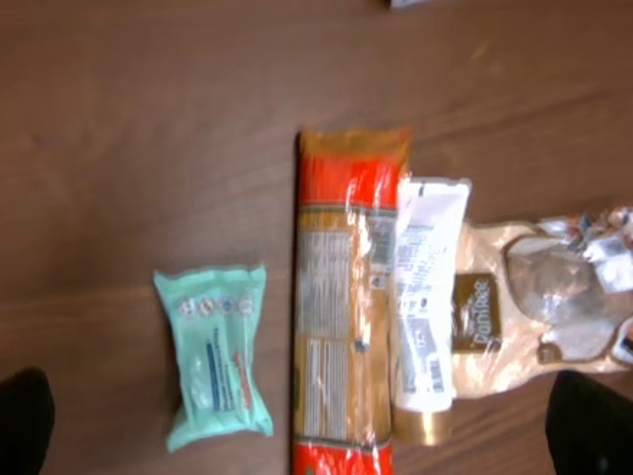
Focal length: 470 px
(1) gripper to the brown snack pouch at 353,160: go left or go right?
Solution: right
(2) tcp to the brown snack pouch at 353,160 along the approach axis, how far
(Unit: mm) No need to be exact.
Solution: around 289 mm
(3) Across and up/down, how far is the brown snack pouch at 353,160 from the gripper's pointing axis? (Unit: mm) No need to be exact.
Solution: right 48 mm, down 44 mm
